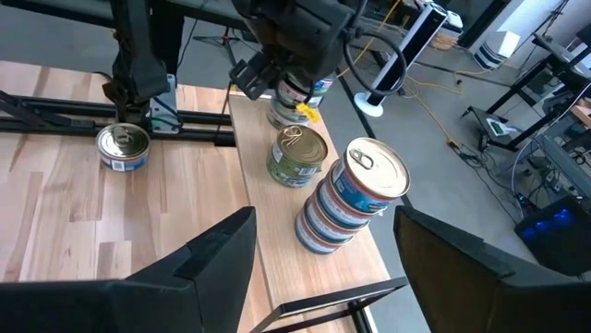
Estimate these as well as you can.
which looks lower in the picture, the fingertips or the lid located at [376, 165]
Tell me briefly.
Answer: The fingertips are lower in the picture.
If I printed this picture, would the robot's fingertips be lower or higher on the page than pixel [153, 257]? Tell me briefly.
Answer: The robot's fingertips are higher in the picture.
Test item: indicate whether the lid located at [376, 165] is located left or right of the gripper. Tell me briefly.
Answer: Right.
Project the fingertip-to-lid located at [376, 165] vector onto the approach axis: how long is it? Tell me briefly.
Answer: Around 23.6 cm forward.
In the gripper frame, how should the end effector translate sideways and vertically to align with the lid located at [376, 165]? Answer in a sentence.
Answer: It's 7.7 cm right and 6.7 cm down.
